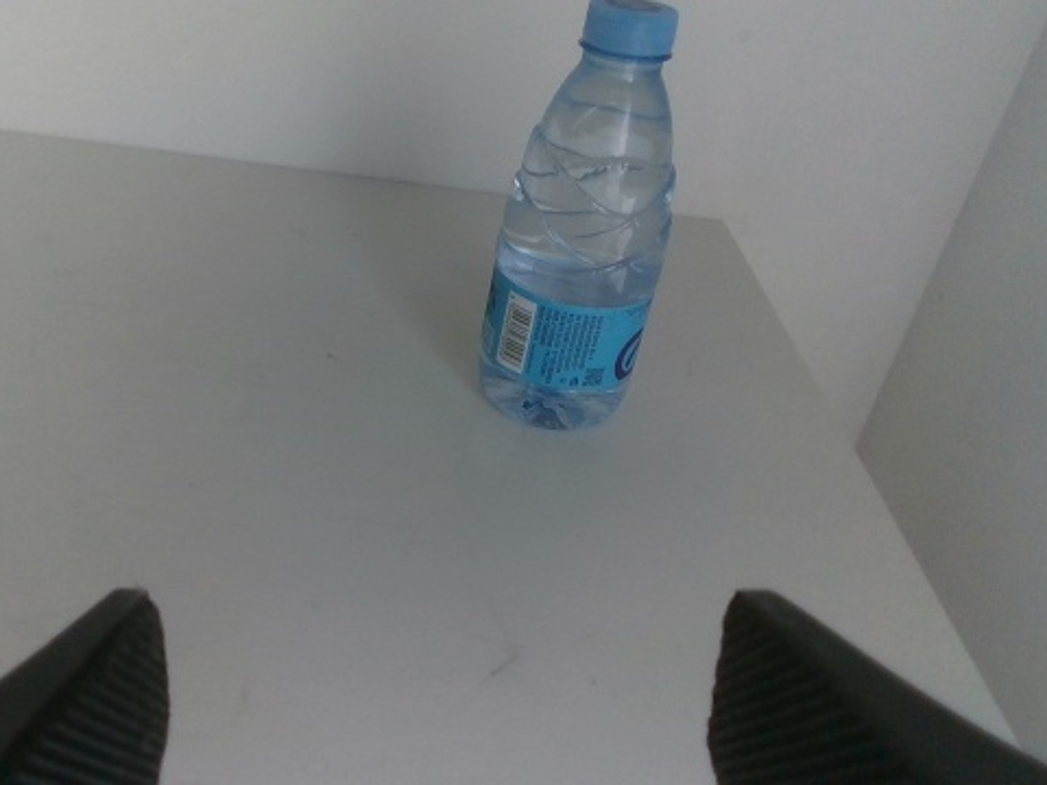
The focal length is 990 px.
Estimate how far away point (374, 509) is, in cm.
37.0
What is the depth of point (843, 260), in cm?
63.8
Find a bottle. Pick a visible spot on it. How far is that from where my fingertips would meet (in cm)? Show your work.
Where the fingertips would meet: pixel (448, 654), depth ≈ 11.9 cm
Bottle: pixel (585, 225), depth ≈ 36.7 cm
Forward = object depth - fingertip depth = 36.7 - 11.9 = 24.8 cm
Right of the fingertips ≈ 6.5 cm
Down from the fingertips ≈ -9.3 cm
Total distance = √(forward² + right² + down²) = √(24.8² + 6.5² + (-9.3)²) = 27.3 cm
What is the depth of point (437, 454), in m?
0.40
